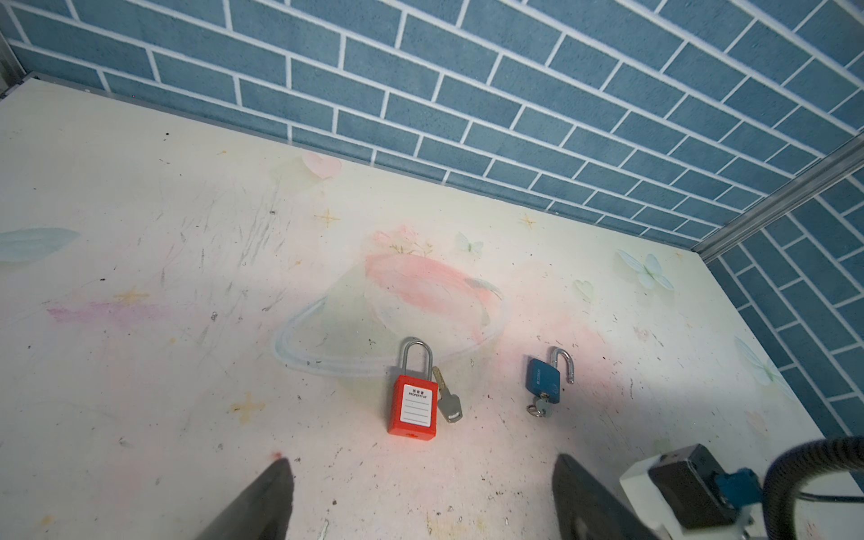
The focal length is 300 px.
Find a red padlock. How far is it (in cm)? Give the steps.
Pixel: (412, 415)
Opposite edges: (394, 385), (437, 391)
Apparent span = √((437 - 394)² + (391 - 385)²) = 43 px
True span ≈ 4.0 cm
Distance from the camera = focal length × true span / apparent span = 300 × 4.0 / 43 = 27.9 cm
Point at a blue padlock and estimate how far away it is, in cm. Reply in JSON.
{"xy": [544, 377], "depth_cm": 33.8}
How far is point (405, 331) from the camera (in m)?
0.33
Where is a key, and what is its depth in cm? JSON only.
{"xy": [448, 403], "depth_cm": 29.9}
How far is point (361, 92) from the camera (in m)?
0.41
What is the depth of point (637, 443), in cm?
35.1
